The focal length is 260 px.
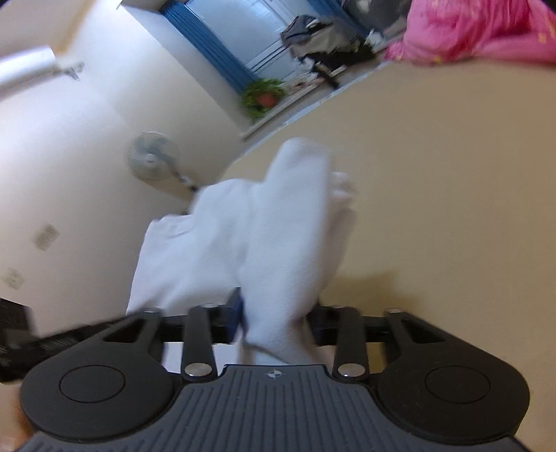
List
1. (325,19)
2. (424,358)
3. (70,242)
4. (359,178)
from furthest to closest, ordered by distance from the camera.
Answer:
1. (325,19)
2. (70,242)
3. (359,178)
4. (424,358)

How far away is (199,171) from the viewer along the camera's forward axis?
86.87 inches

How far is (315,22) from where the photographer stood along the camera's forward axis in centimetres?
157.1

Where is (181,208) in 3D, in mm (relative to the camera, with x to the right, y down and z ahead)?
(-845, -239, 2209)

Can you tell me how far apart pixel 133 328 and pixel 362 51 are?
2058 mm

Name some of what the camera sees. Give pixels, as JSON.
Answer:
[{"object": "white garment", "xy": [278, 236]}]

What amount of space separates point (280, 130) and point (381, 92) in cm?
66.7

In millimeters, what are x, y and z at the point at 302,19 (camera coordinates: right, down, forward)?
(211, -1754, 1583)

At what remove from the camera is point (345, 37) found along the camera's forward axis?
161.1 centimetres

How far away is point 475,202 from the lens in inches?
11.21

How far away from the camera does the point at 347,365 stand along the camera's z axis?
6.1cm

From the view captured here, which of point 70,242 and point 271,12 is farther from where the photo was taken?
point 271,12

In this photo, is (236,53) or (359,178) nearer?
(359,178)

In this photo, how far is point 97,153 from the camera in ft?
5.487

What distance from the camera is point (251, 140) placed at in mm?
2038

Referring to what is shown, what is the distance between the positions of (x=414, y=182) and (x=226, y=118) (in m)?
1.868

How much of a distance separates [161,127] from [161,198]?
626 mm

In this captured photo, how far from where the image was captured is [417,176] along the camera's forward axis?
0.408m
